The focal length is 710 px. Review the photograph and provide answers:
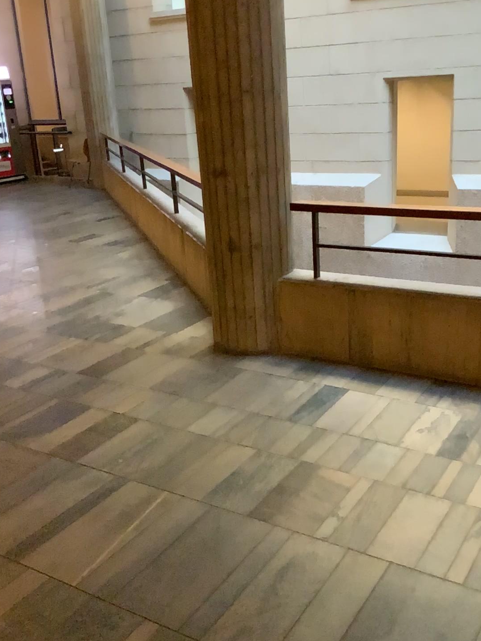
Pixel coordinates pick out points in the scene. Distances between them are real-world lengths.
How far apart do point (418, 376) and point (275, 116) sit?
167 cm

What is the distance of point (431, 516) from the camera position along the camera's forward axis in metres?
2.64

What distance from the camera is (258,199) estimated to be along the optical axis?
13.4ft

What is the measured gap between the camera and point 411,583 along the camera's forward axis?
7.58 feet

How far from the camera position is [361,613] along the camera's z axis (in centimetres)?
220

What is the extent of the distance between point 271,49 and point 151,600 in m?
2.91

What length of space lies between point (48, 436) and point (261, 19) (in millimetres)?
2443

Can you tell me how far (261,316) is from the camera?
14.0ft

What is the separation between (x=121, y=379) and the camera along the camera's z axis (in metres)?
4.07

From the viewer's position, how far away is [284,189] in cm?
417

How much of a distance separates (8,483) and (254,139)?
7.24ft

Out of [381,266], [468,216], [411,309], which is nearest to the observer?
[468,216]

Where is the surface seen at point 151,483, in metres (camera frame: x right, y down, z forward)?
(-0.37, 0.69, 3.02)

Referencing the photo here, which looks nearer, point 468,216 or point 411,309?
point 468,216

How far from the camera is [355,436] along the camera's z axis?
10.8 feet

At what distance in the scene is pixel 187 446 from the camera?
130 inches

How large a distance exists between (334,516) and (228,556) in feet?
1.47

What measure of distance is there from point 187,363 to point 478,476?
192cm

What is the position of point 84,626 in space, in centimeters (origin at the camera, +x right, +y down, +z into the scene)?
(-48, 95, 225)

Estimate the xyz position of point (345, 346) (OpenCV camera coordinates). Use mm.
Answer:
(604, 150, 4072)

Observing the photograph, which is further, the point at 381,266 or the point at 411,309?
the point at 381,266

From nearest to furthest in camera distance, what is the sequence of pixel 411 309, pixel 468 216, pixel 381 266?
pixel 468 216
pixel 411 309
pixel 381 266
